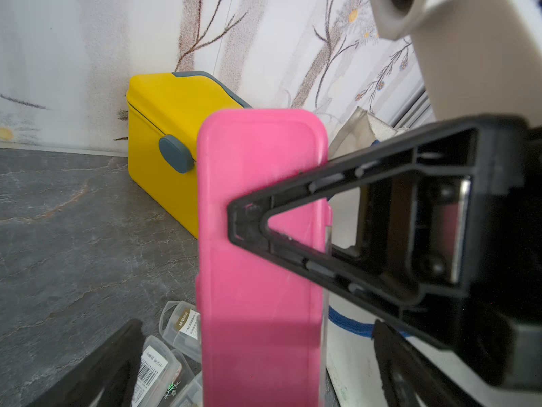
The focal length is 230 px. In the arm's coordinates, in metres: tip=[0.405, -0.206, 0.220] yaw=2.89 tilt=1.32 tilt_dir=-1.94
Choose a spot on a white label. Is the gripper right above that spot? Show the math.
White label: at (154, 363)
Where the gripper would land: (172, 405)
Offset right in the image: about -0.027 m
Offset up in the image: about 0.022 m
Image right, in the arm's axes = (cos(yaw), sin(yaw)) = (cos(2.89), sin(2.89)) = (-0.969, 0.249)
Image up, in the arm's axes = (-sin(yaw), cos(yaw)) = (-0.249, -0.969)
Move = offset right * image right + offset up * image up = -0.027 * (-0.969, 0.249) + 0.022 * (-0.249, -0.969) = (0.021, -0.028) m
Target = tip + move = (0.405, -0.206) + (0.021, -0.028) = (0.426, -0.234) m
Distance to move = sqrt(0.021^2 + (-0.028)^2) = 0.035 m
Lined up (within 0.02 m)? 0.035 >= 0.02, so no
